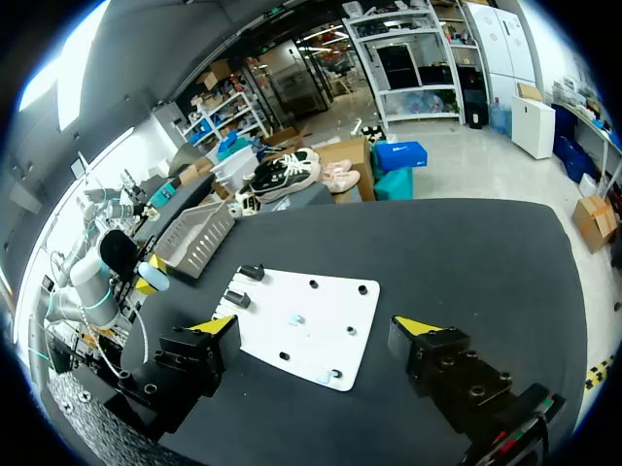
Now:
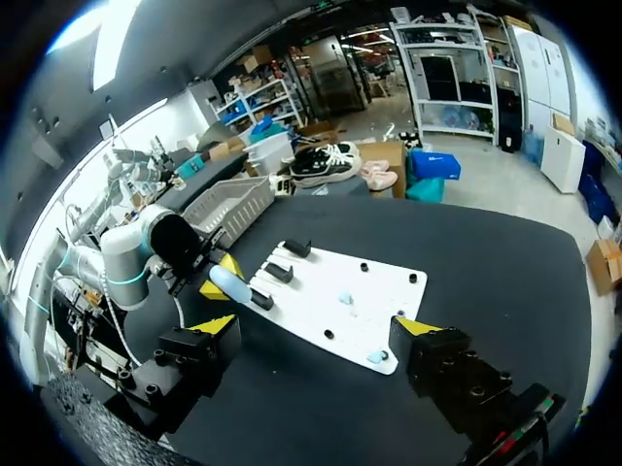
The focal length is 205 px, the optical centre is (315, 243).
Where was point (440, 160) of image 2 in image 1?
[405, 149]
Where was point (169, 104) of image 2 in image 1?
[136, 132]
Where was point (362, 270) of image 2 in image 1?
[312, 287]
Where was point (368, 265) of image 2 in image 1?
[318, 281]
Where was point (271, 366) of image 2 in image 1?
[241, 388]
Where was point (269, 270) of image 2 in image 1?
[228, 297]
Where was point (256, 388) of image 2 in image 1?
[231, 409]
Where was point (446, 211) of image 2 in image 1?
[403, 208]
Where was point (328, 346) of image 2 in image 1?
[286, 367]
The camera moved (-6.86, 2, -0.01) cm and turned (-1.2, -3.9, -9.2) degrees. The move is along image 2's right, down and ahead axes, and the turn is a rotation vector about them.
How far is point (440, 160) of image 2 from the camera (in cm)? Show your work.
Match in image 1: (405, 149)
Lens distortion: too large to triangulate
Depth ≈ 107.2 cm
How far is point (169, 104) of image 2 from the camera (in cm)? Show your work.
Match in image 1: (136, 132)
Lens distortion: too large to triangulate
Depth ≈ 296.7 cm
